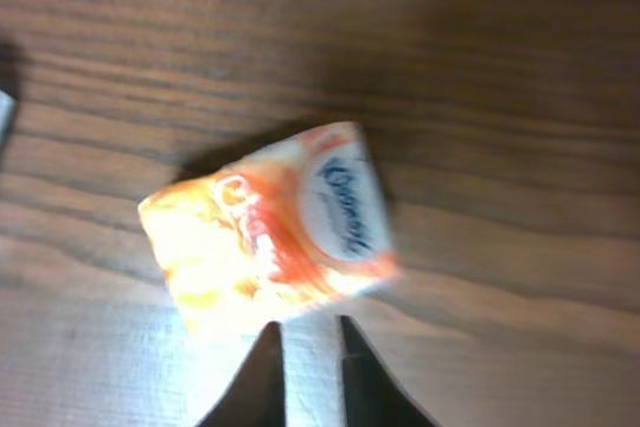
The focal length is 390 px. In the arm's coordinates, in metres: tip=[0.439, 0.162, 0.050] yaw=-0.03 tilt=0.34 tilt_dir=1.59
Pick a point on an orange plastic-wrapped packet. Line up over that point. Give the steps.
Orange plastic-wrapped packet: pixel (269, 230)
Spot straight below the gripper: (299, 314)
Error right in the image ≈ -0.010 m
Error up in the image ≈ 0.027 m
Image right, in the arm's axes = (cos(yaw), sin(yaw)) = (cos(-0.03), sin(-0.03)) = (1.000, -0.030)
Image up, in the arm's axes = (-sin(yaw), cos(yaw)) = (0.030, 1.000)
Move = error right · image right + error up · image up = -0.010 · (1.000, -0.030) + 0.027 · (0.030, 1.000) = (-0.009, 0.027) m
Goal = tip + move = (0.439, 0.162) + (-0.009, 0.027) = (0.430, 0.189) m
Length of the move = √((-0.009)² + 0.027²) = 0.028 m
Lined up before the move (within 0.02 m)? 0.028 ≥ 0.02, so no
